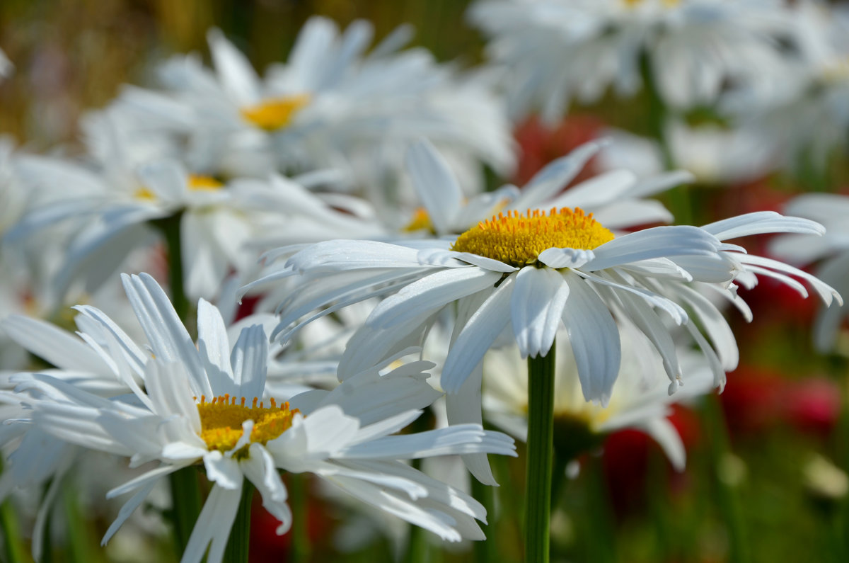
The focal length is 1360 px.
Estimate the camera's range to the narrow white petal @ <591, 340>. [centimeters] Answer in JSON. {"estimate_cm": 20.1}
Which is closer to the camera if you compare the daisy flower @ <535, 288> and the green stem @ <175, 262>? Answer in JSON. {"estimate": "daisy flower"}
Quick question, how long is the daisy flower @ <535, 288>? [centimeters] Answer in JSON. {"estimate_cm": 9.1}
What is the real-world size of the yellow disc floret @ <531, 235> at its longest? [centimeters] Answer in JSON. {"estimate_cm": 2.7}
